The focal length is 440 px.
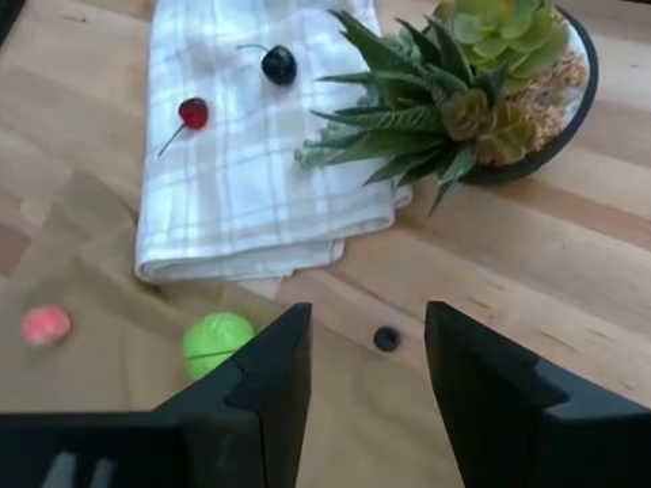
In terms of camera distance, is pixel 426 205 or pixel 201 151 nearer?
pixel 426 205

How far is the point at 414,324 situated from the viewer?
0.271 meters

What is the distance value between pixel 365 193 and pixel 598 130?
0.141 metres

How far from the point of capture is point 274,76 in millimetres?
312

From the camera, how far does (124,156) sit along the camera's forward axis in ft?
1.301

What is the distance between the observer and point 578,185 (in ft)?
0.828

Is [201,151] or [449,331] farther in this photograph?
[201,151]

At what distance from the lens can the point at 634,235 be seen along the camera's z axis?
0.777 feet

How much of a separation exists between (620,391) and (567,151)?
0.446 feet

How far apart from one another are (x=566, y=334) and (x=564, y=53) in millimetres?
145

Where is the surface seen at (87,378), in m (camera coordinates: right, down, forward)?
(-0.191, 0.108, 0.353)

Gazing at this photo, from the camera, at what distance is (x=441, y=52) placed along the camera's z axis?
7.65 inches

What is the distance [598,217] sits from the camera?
0.245 meters

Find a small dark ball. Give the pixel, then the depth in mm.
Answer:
(388, 340), 271 mm

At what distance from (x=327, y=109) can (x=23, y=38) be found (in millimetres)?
418

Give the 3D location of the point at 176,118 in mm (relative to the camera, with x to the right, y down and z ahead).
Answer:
(-119, -100, 354)

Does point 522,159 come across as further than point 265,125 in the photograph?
No

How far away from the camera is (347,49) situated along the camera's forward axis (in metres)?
0.311
